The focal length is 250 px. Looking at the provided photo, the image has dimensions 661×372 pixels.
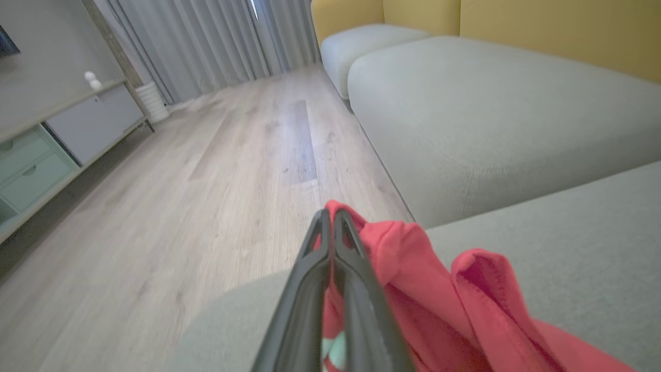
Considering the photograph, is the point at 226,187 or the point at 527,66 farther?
the point at 226,187

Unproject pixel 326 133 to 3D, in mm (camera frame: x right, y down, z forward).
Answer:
(-23, -372, 1463)

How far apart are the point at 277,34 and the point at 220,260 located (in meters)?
2.926

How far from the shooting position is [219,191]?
1.224 m

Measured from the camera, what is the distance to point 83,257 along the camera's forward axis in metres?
1.062

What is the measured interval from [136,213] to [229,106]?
152.6 cm

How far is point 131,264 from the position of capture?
0.953m

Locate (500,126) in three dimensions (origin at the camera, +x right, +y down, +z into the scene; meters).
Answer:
(0.325, -0.135, 0.473)

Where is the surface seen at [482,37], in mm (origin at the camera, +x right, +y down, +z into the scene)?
(672, -705, 1080)

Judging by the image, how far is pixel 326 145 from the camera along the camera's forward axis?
52.77 inches

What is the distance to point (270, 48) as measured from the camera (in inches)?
116.40

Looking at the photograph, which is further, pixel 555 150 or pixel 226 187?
pixel 226 187

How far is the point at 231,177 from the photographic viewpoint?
4.274ft

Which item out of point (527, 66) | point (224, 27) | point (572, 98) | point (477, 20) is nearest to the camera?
point (572, 98)

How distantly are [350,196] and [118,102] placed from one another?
83.73 inches

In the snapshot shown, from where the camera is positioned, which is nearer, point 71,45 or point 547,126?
point 547,126

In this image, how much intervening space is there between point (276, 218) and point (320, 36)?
6.620 feet

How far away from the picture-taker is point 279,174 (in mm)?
1216

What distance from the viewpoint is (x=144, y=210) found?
4.093ft

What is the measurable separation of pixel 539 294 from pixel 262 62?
3.445 meters

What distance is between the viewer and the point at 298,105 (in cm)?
196.2

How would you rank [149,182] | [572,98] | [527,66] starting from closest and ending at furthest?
[572,98] → [527,66] → [149,182]

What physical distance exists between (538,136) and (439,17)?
127.2cm
